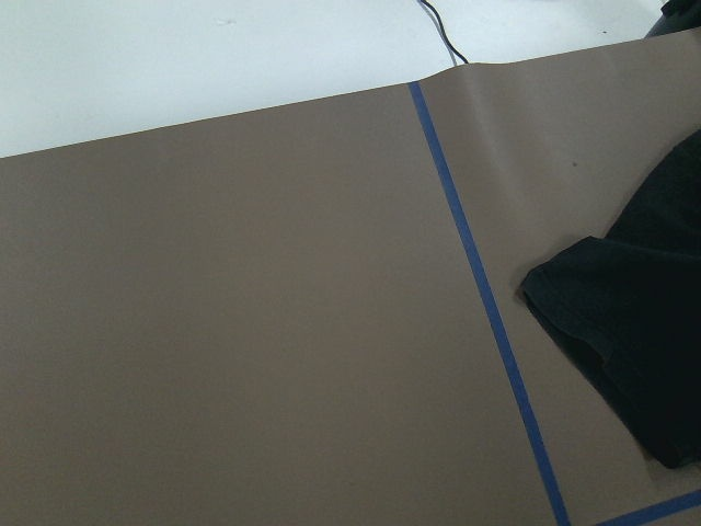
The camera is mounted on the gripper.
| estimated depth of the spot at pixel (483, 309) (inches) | 16.4 |
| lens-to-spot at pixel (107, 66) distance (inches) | 22.7 |
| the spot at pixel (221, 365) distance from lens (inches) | 15.4 |
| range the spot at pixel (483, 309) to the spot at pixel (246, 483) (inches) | 8.9 |
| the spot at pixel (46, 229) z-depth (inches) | 16.3 |
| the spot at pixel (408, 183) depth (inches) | 17.6 |
